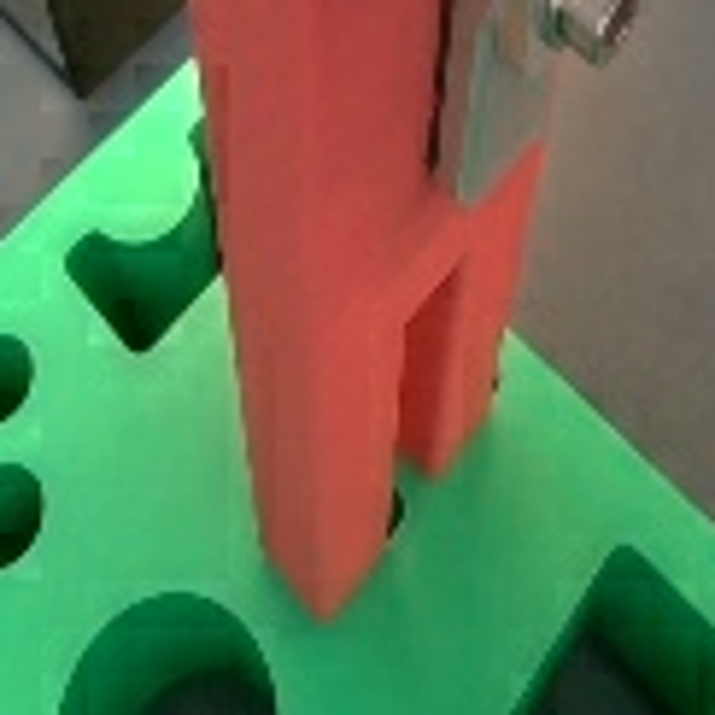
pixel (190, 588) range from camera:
9.0 in
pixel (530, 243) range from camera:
12.7 in
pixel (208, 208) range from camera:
11.4 in
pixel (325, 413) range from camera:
6.3 in
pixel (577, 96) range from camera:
13.7 in
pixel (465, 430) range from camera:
9.2 in
